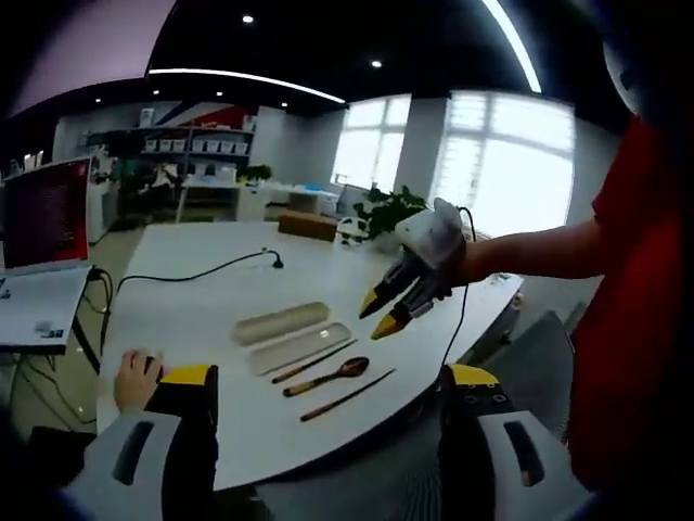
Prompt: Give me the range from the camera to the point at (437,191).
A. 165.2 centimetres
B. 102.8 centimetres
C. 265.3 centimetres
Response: C

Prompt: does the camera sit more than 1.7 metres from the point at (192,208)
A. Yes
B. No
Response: A

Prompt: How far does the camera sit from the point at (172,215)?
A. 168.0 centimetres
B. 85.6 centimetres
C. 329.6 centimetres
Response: C

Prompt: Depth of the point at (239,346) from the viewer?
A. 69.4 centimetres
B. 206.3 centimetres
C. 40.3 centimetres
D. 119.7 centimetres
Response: C

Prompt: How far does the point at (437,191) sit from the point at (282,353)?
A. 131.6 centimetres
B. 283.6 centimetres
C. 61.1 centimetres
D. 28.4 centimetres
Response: B

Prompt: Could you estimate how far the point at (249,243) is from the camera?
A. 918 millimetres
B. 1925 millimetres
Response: A

